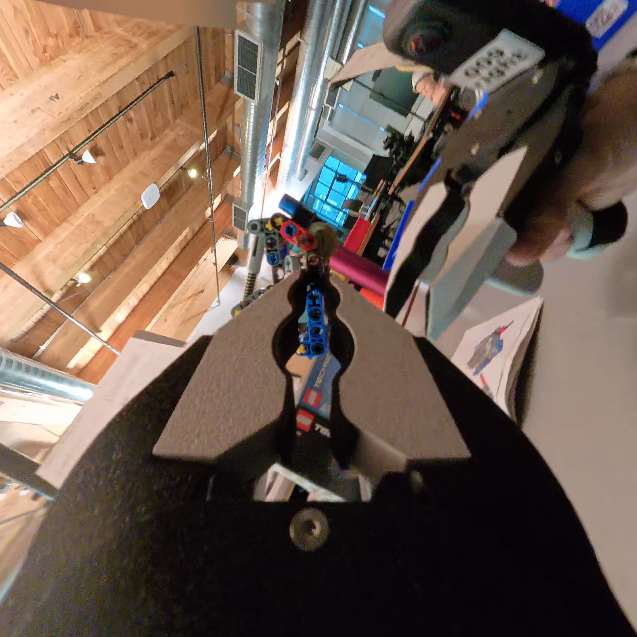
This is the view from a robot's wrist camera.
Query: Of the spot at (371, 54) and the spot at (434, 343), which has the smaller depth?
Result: It's the spot at (434, 343).
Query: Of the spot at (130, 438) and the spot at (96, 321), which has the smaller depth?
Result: It's the spot at (130, 438).
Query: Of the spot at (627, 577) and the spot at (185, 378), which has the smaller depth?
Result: It's the spot at (185, 378).
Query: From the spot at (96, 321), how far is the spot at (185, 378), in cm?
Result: They're about 493.7 centimetres apart.
